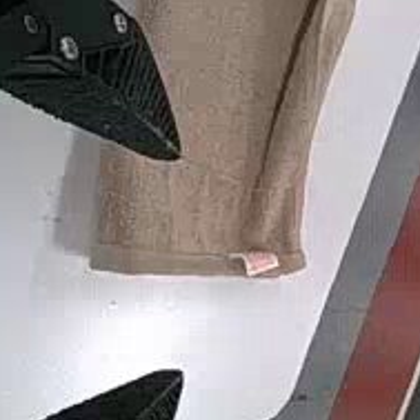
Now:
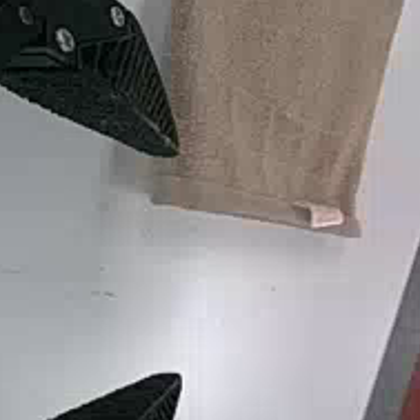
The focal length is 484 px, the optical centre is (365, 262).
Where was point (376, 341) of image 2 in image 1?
[316, 296]
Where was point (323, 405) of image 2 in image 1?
[263, 353]
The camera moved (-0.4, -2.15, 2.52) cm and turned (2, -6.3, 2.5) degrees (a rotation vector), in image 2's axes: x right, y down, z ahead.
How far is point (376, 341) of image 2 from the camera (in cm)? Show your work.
In image 1: (316, 296)
Lens distortion: small
Corrected for the turn = (316, 296) rotated by (-2, 6.3, -2.5) degrees = (371, 314)
Shift in y = 314 - 341 = -27 px
Pixels from centre = 314 - 262 = 52 px
Depth = (focal length * move down - pixels from centre * move ahead) / shift = (484 * (-2.15) - 52 * 2.52) / (-27) = (-1040.6 - 131.04) / (-27) = -1171.64 / (-27) = 43.4 cm
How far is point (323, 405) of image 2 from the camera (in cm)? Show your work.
In image 1: (263, 353)
Lens distortion: small
Corrected for the turn = (263, 353) rotated by (-2, 6.3, -2.5) degrees = (321, 372)
Shift in y = 372 - 405 = -33 px
Pixels from centre = 372 - 262 = 110 px
Depth = (focal length * move down - pixels from centre * move ahead) / shift = (484 * (-2.15) - 110 * 2.52) / (-33) = (-1040.6 - 277.2) / (-33) = -1317.8 / (-33) = 39.9 cm
